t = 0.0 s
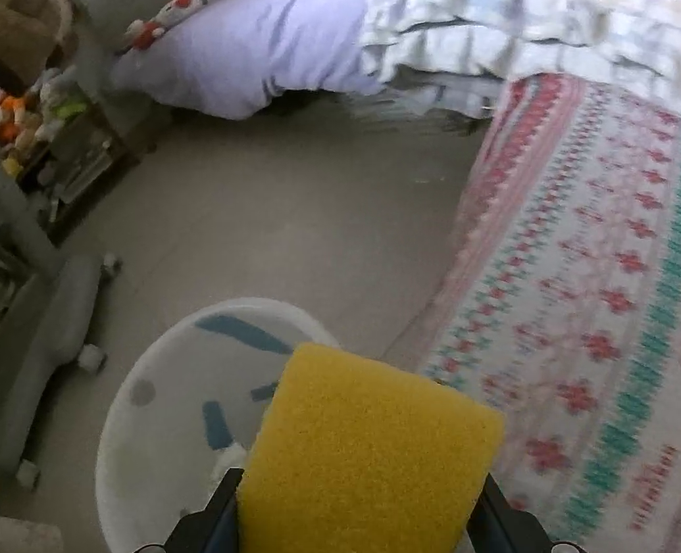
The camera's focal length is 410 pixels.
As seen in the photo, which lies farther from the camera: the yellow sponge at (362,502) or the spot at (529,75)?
Of the two, the yellow sponge at (362,502) and the spot at (529,75), the farther is the spot at (529,75).

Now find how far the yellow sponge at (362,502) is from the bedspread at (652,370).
The vector from the bedspread at (652,370) to the yellow sponge at (362,502) has a length of 5.6 in.

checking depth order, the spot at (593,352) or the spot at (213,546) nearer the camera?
In the comparison between the spot at (593,352) and the spot at (213,546), the closer to the camera is the spot at (213,546).

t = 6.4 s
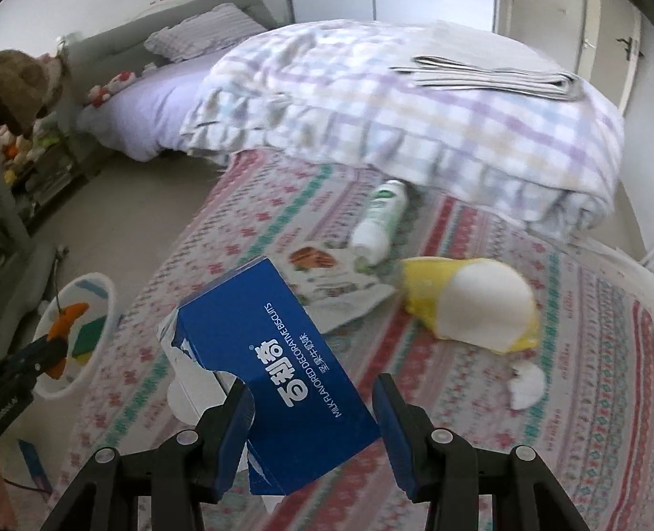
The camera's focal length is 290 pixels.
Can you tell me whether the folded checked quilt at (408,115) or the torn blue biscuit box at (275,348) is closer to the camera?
Comparing how far the folded checked quilt at (408,115) and the torn blue biscuit box at (275,348) are from the camera, the nearer is the torn blue biscuit box.

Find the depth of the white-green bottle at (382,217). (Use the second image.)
Along the camera's viewing axis, the white-green bottle at (382,217) is 10.6 in out.

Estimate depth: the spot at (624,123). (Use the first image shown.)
Measured from the camera, the spot at (624,123) is 9.2 in away.

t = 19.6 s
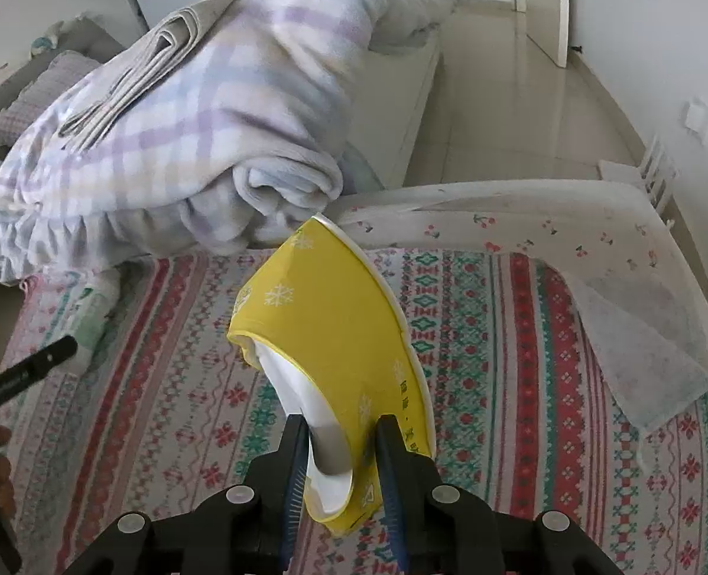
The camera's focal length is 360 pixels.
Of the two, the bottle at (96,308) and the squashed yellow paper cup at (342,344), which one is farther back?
Of the bottle at (96,308) and the squashed yellow paper cup at (342,344), the one with the larger depth is the bottle.

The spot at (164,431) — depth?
The estimated depth of the spot at (164,431) from the camera is 8.6 in.

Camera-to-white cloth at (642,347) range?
In this image, the depth of the white cloth at (642,347) is roughly 7.2 in.

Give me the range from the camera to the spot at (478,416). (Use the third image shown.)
The estimated depth of the spot at (478,416) from the camera is 7.4 in.

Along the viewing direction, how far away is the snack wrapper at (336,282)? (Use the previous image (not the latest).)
The snack wrapper at (336,282) lies at roughly 10.4 in from the camera.

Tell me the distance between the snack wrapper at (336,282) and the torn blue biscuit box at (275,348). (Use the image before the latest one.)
Straight-line distance, the snack wrapper at (336,282) to the torn blue biscuit box at (275,348): 6.3 in.

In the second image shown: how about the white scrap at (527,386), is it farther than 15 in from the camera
no

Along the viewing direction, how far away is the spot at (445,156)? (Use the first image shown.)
From where the picture was taken, the spot at (445,156) is about 30.3 in away.

